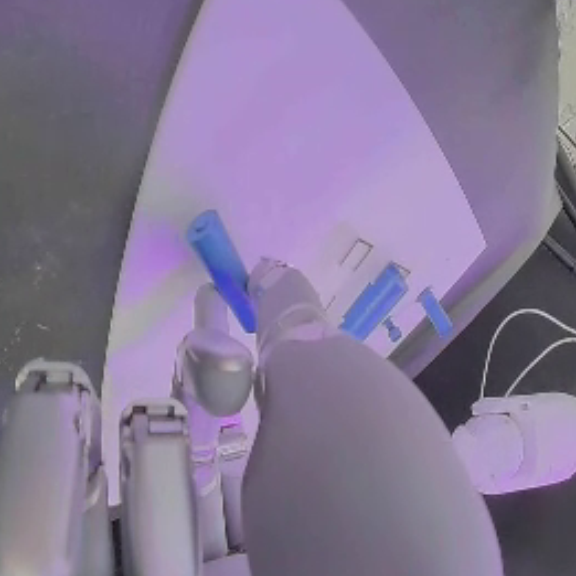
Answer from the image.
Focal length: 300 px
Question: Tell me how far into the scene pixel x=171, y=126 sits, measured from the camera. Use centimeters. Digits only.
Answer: 9.5

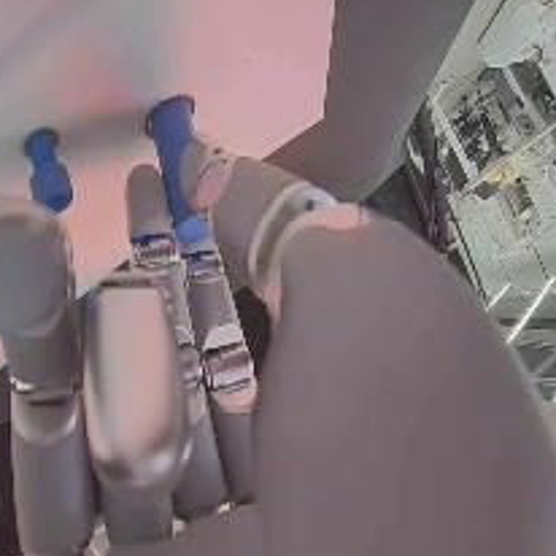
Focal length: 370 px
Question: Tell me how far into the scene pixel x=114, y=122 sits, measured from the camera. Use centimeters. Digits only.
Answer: 12.4

